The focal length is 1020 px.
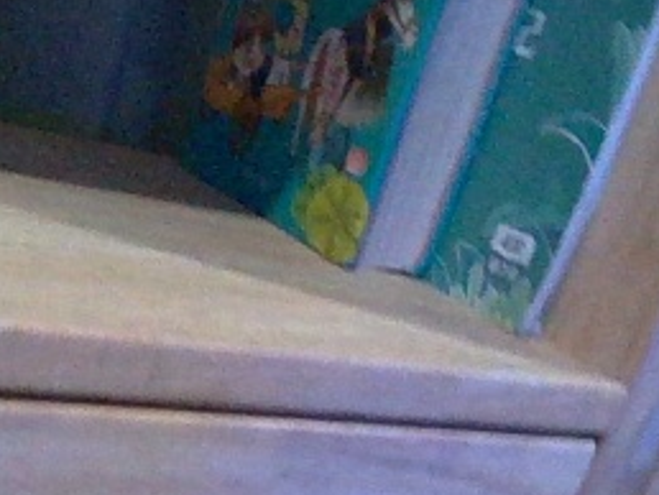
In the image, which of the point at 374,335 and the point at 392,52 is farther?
the point at 392,52

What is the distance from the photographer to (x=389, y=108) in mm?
367

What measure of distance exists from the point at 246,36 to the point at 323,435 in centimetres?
25.5

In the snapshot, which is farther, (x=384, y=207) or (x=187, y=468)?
(x=384, y=207)

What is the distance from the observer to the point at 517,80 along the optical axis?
0.36m

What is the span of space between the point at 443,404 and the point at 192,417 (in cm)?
7.9

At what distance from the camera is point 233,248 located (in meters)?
0.34

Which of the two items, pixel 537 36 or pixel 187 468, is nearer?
pixel 187 468

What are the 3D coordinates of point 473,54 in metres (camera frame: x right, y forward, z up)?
(0.047, 0.363, 0.063)

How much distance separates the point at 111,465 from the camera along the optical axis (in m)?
0.23

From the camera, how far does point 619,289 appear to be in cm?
33.3

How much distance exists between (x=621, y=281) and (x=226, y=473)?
150 mm

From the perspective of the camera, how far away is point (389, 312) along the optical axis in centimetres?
32.3

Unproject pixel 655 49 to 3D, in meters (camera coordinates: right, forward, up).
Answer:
(0.097, 0.330, 0.058)

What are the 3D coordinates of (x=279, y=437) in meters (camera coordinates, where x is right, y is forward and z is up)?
(-0.013, 0.258, -0.049)

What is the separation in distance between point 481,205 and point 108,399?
0.17m

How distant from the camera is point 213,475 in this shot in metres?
0.25

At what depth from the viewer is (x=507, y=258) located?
35.6 cm

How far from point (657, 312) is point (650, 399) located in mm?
27

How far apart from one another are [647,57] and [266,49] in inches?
6.90

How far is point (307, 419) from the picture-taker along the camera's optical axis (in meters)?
0.27
